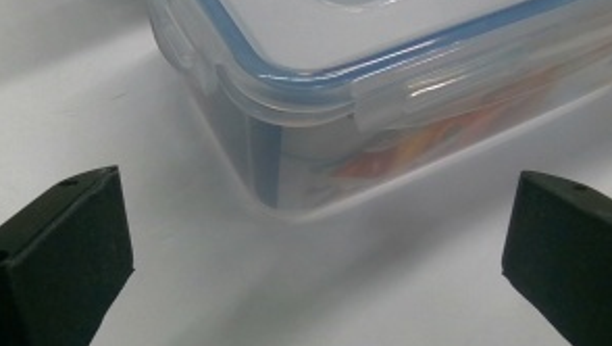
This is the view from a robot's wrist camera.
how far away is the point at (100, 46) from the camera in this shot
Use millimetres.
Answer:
The point at (100, 46) is at a depth of 197 mm.
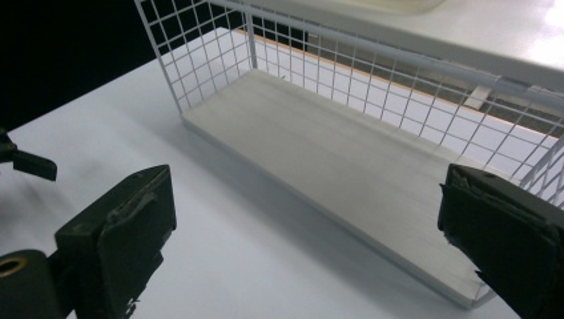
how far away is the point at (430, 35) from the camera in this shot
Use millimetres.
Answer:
The point at (430, 35) is at a depth of 133 mm.
